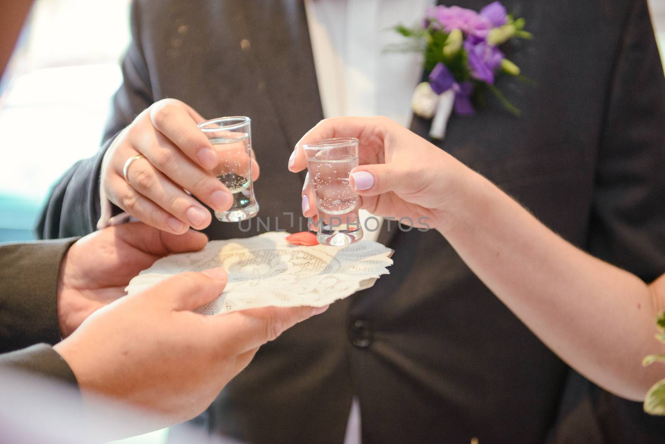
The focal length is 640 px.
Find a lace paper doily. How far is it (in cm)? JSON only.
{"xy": [277, 272], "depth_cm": 45.5}
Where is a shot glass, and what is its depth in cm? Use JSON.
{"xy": [334, 189], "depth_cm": 42.6}
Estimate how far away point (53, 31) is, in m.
0.408
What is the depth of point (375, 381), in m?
0.511
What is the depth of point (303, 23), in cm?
50.2
